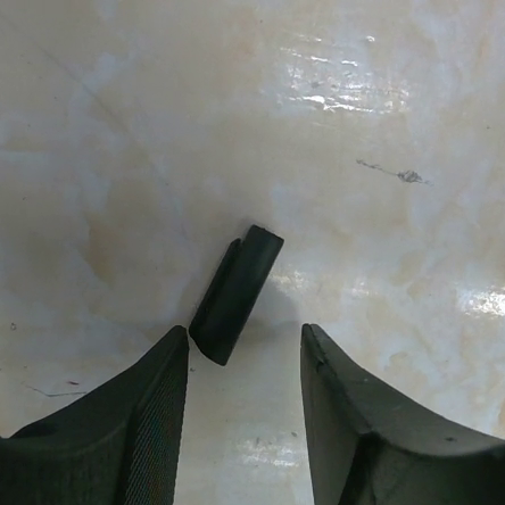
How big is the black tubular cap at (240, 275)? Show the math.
Actual size ≈ 4.2 cm
Endpoints: (204, 353), (263, 228)
Size in pixels = √((263 - 204)² + (353 - 228)²) = 138 px
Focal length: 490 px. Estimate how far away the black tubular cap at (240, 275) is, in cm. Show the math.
Distance = focal length · actual size / size in pixels = 490 · 4.2 / 138 = 14.9 cm
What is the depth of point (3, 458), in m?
0.043
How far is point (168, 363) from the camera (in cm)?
10.8
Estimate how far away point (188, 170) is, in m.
0.142
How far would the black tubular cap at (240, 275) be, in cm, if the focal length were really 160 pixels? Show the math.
Distance = focal length · actual size / size in pixels = 160 · 4.2 / 138 = 4.9 cm
